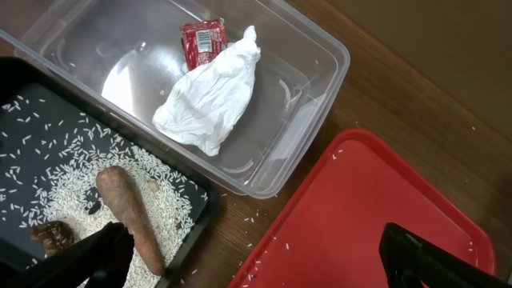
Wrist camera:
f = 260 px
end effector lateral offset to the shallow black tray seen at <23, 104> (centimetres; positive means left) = 26
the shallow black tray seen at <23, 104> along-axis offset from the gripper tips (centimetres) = 21
